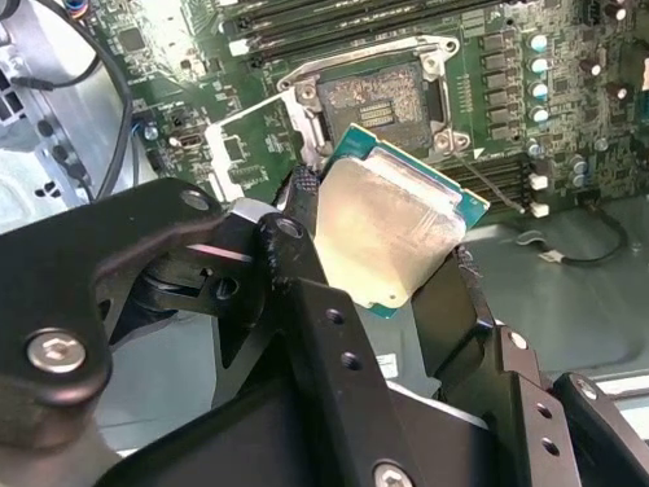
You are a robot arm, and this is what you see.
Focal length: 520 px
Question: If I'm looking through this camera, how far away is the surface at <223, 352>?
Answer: Approximately 10.6 cm

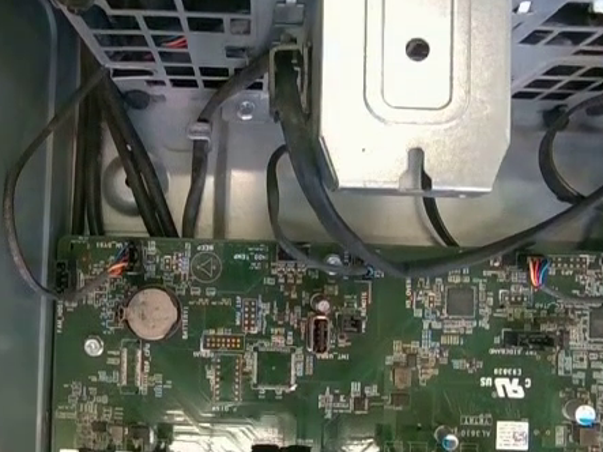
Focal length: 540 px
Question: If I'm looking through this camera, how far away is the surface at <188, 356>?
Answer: Approximately 21.0 cm

